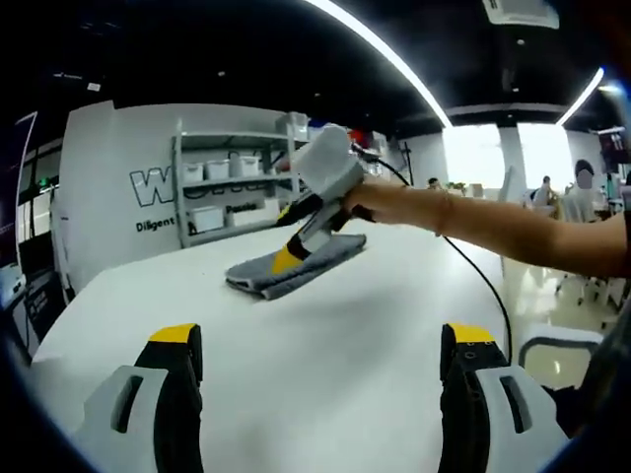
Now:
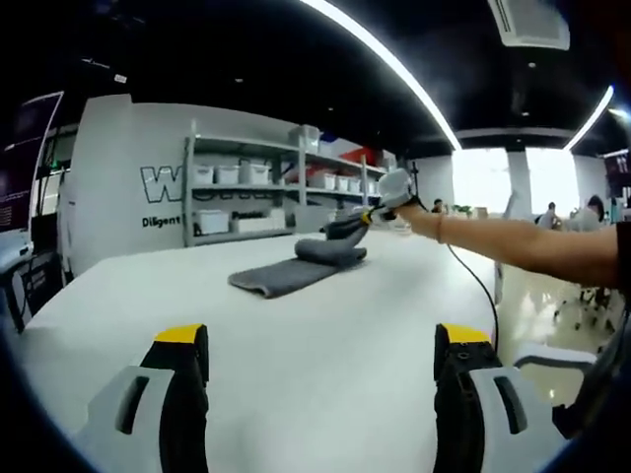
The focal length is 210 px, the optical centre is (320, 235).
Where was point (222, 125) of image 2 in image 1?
[208, 121]
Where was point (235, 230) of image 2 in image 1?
[230, 224]
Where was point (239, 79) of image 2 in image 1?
[221, 72]
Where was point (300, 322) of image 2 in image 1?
[300, 323]
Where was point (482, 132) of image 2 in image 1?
[472, 109]
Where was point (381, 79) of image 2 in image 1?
[366, 61]
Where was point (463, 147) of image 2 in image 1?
[454, 124]
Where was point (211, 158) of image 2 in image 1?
[200, 154]
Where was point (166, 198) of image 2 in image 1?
[157, 200]
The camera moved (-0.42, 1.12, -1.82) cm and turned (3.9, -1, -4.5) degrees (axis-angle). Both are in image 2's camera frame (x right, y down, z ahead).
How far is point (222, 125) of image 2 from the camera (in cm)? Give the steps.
Same point in image 1: (208, 121)
Lens distortion: too large to triangulate
Depth by eye ≈ 253.3 cm
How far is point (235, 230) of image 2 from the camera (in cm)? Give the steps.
Same point in image 1: (230, 224)
Lens distortion: small
With the camera's turn undone = (230, 224) rotated by (-3.9, 1, 4.5) degrees = (235, 232)
Parallax in y = 232 − 230 = 2 px, too small to triangulate
Depth by eye ≈ 248.0 cm
